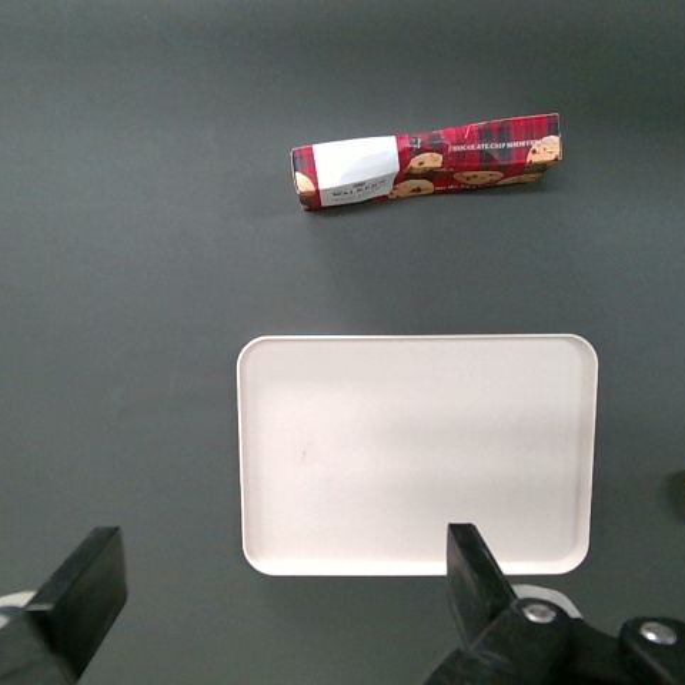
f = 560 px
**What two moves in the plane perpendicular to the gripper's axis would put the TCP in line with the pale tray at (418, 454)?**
Aligning the claw with the pale tray at (418, 454) in the tool frame takes 0.118 m to the right and 0.130 m down.

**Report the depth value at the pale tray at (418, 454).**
Along the camera's viewing axis, the pale tray at (418, 454) is 0.594 m out.

